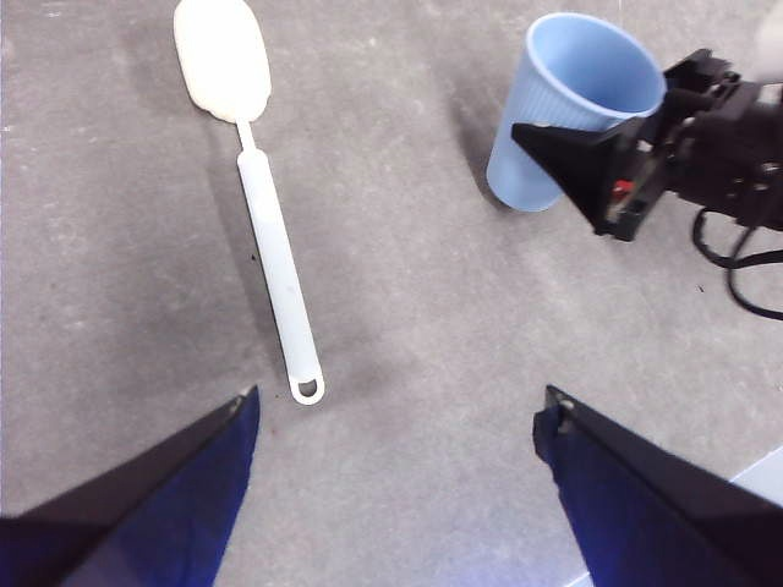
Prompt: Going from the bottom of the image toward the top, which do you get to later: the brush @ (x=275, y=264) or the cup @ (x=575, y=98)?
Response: the cup

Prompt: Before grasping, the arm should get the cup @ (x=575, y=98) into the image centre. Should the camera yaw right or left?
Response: right

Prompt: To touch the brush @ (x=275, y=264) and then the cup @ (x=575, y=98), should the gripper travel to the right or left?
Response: right

